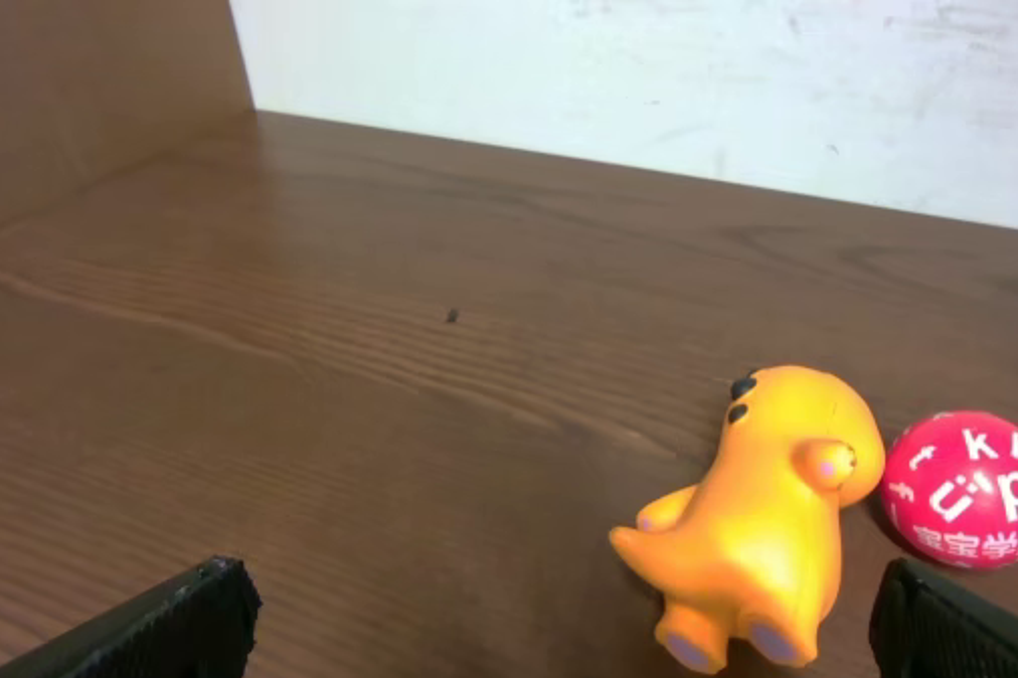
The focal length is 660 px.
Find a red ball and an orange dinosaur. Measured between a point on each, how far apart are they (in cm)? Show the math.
Red ball: pixel (970, 493), depth ≈ 24.5 cm
Orange dinosaur: pixel (733, 546), depth ≈ 21.0 cm
Difference across the image ≈ 10.0 cm
Depth difference = 24.5 - 21.0 = 3.5 cm
Distance = √(difference across the image² + depth difference²) = √(10.0² + 3.5²) = 10.6 cm
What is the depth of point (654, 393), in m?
0.360
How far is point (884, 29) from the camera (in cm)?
48.1
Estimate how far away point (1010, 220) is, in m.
0.532
